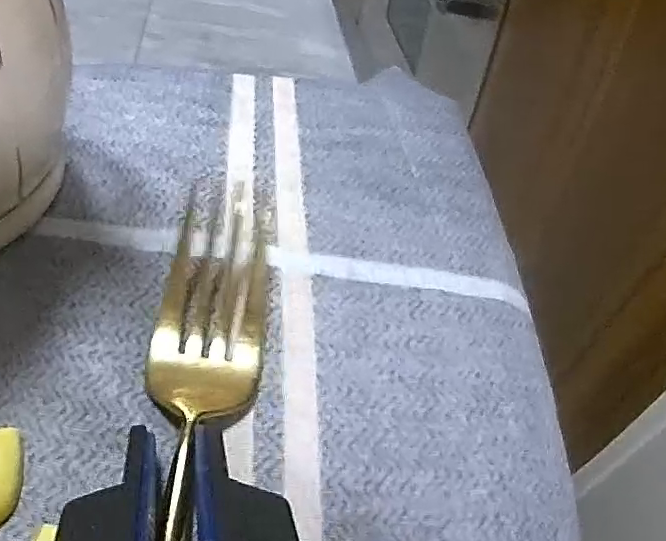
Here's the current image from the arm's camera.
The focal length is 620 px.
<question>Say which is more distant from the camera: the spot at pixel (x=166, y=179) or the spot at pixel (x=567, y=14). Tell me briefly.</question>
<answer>the spot at pixel (x=567, y=14)</answer>
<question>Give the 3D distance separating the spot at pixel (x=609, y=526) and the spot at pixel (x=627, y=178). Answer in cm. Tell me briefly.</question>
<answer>Close to 23.7 cm.</answer>
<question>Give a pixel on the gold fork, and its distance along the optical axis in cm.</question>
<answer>(x=204, y=334), 13.9 cm</answer>
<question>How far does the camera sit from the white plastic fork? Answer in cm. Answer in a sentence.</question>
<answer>No white plastic fork in view, so I can't say.</answer>
